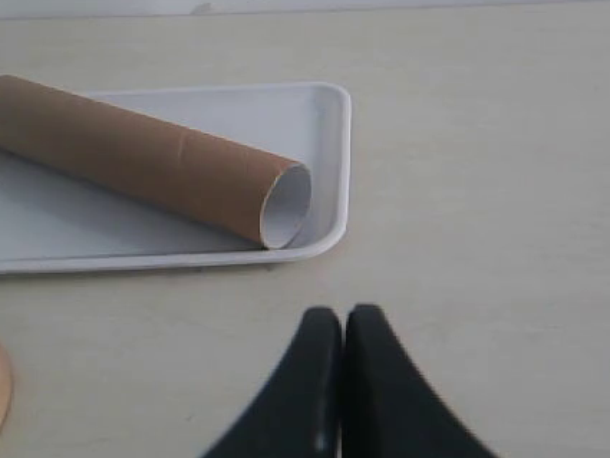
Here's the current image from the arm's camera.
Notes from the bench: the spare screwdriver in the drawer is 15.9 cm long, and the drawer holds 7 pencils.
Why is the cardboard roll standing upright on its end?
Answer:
It isn't standing upright; the roll is lying on its side.
Out of the spot at pixel (137, 224) and the tray at pixel (327, 112), which is closer in?
Answer:
the spot at pixel (137, 224)
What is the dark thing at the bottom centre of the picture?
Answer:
The gripper's two fingers
10 inches — is the tube at pixel (135, 158) closer than that to the camera? (yes/no)
Answer:
no
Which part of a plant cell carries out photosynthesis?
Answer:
The chloroplast
Give the 3D distance separating the spot at pixel (474, 178) and the tray at pixel (327, 112). [inches]
Answer:
roughly 5.0 inches
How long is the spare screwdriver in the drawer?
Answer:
The spare screwdriver is 15.9 cm long.
Work out which of the spot at pixel (66, 386) and the spot at pixel (571, 445) is closer to the camera.
Answer:
the spot at pixel (571, 445)
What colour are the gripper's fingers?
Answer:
The gripper's fingers are black.
